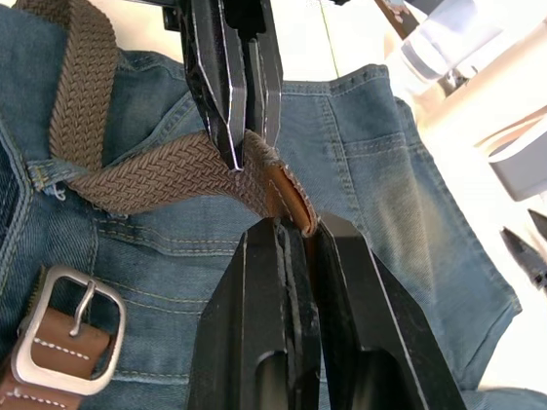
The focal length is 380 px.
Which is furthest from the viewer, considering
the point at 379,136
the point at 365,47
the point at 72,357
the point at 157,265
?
the point at 365,47

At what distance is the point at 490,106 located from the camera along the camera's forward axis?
39.7cm

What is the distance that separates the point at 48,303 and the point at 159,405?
6.7cm

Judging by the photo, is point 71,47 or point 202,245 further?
point 202,245

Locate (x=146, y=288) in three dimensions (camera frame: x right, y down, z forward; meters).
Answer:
(-0.064, 0.042, 0.194)

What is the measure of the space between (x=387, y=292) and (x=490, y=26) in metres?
0.467

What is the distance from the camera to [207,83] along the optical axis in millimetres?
130

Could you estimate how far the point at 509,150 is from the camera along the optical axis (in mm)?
441

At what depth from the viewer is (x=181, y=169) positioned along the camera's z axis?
0.156m

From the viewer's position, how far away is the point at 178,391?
0.181 m

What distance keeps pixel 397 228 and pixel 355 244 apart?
9.93 inches

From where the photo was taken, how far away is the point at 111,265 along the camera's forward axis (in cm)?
18.7

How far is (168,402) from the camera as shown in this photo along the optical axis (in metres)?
0.176

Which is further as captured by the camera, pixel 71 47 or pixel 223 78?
pixel 71 47

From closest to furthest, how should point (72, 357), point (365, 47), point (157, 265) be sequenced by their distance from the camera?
point (72, 357), point (157, 265), point (365, 47)

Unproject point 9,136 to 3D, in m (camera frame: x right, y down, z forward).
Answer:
(-0.119, -0.031, 0.169)

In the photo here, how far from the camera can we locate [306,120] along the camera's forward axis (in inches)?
13.15

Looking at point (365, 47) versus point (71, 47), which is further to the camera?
point (365, 47)

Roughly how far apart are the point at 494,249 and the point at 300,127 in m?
0.262

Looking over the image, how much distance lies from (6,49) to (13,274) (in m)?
0.113

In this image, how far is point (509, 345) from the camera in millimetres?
342

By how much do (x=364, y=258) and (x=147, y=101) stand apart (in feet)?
0.685

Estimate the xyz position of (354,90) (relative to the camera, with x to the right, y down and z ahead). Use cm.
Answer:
(7.6, -10.7, 35.2)
